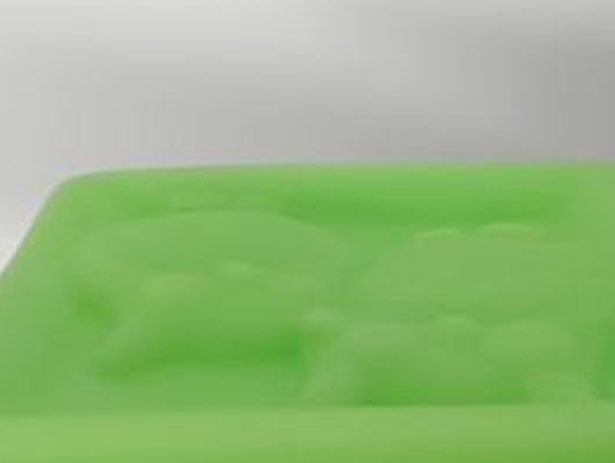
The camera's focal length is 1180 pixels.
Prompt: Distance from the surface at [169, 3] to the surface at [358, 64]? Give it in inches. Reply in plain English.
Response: About 1.4 in apart.

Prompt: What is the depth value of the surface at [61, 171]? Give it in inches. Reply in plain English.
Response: 9.1 in from the camera.

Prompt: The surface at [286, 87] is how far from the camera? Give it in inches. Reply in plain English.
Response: Estimated at 8.8 in.

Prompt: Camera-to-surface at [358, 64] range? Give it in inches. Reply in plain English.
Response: Estimated at 8.7 in.

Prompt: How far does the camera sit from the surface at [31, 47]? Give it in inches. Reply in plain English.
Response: Approximately 8.8 in.

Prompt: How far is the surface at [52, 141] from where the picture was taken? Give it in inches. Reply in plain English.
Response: It's about 9.0 in away.

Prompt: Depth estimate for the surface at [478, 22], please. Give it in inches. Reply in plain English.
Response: That's 8.5 in.

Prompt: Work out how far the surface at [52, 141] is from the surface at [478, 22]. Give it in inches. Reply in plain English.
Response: They're about 3.3 in apart.

